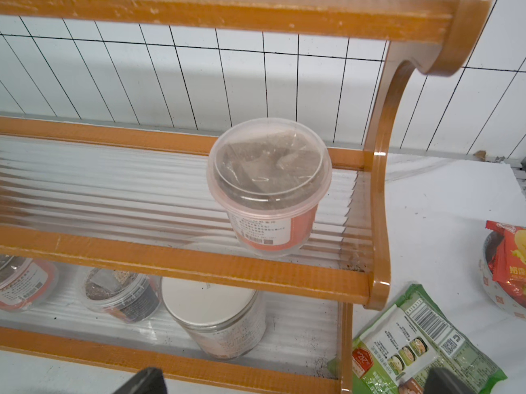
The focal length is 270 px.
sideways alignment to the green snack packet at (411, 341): 13.0 centimeters right
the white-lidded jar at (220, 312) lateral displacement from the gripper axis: 6.2 centimeters left
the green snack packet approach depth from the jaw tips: 16.2 centimeters
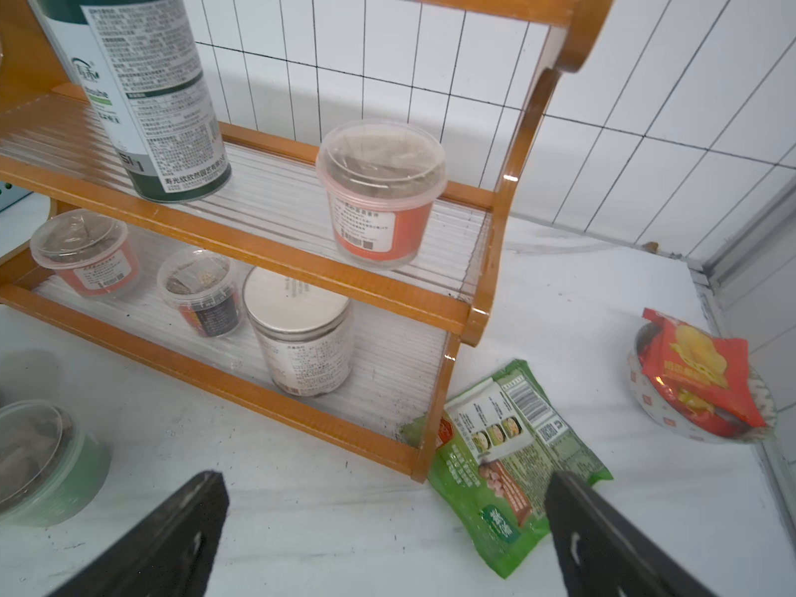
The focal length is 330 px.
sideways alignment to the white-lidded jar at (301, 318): 6.6 centimeters left
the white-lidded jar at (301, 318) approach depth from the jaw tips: 15.0 centimeters
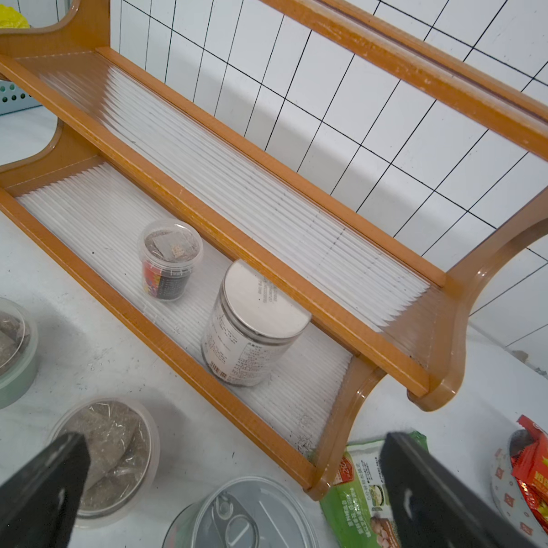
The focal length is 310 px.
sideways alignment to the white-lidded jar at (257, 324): 1.5 centimeters right
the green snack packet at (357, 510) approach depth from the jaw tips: 10.3 centimeters
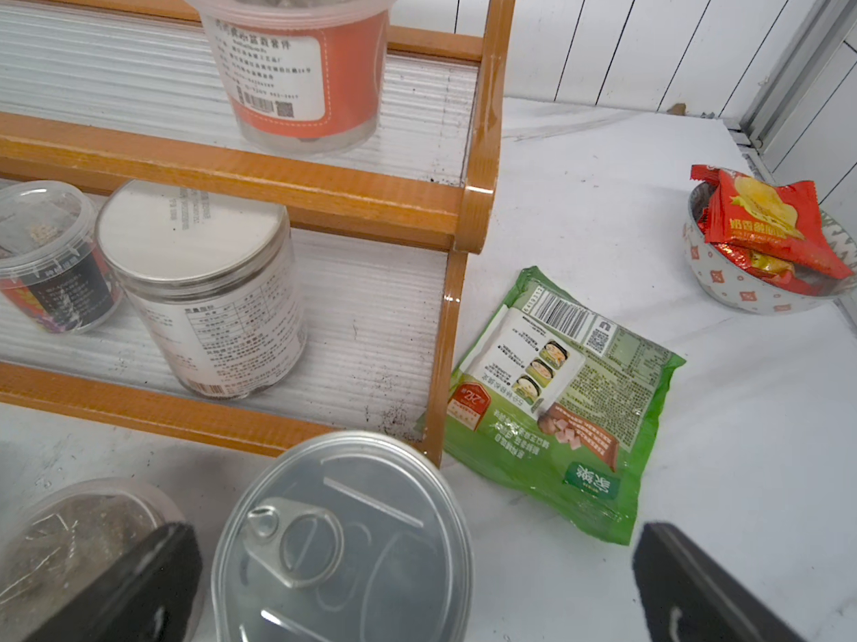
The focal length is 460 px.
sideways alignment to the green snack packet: 9.0 centimeters right
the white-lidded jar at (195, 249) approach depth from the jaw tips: 13.2 centimeters
